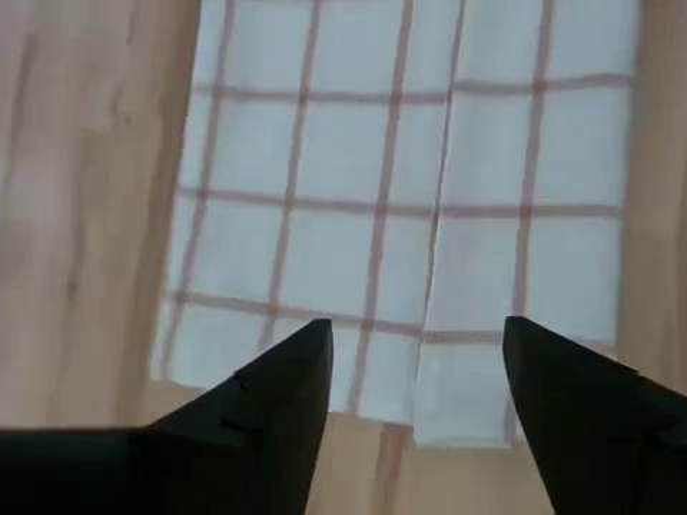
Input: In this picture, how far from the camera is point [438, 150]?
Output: 0.265 m
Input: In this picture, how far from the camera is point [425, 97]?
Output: 0.270 m
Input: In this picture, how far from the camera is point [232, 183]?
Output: 0.306 m
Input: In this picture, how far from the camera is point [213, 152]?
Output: 0.311 m
